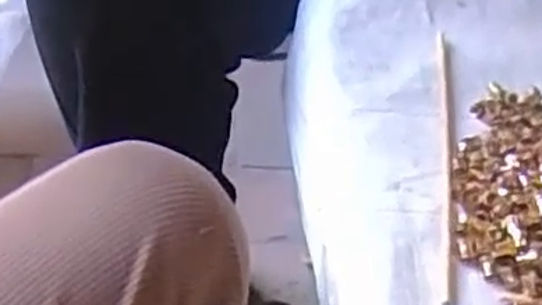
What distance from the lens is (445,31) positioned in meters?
0.588

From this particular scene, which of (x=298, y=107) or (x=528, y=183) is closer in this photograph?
(x=528, y=183)

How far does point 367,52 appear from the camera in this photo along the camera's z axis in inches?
21.91

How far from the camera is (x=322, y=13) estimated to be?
594mm

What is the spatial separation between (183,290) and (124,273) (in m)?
0.034

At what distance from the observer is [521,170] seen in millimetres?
489

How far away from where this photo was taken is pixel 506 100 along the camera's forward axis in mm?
536

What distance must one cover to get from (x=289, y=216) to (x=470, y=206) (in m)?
0.521

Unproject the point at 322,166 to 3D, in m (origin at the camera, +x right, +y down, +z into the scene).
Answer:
(0.031, 0.008, 0.507)

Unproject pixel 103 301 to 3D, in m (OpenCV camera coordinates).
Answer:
(-0.073, 0.065, 0.360)

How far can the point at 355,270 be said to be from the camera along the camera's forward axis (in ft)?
1.455

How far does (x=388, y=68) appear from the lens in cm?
54.8

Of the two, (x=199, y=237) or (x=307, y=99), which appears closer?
(x=199, y=237)

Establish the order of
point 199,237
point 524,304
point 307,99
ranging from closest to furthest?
point 199,237 < point 524,304 < point 307,99

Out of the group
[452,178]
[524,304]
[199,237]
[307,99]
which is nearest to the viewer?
[199,237]

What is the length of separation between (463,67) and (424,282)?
0.188 meters

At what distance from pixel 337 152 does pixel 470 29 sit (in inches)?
6.41

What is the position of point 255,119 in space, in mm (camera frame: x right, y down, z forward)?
(-23, -50, 1254)

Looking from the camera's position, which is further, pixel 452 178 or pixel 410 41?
pixel 410 41

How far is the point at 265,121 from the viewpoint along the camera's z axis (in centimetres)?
129.5

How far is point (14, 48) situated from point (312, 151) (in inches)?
22.32

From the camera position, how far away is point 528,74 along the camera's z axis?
583 mm

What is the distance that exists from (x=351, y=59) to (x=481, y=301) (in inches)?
7.50
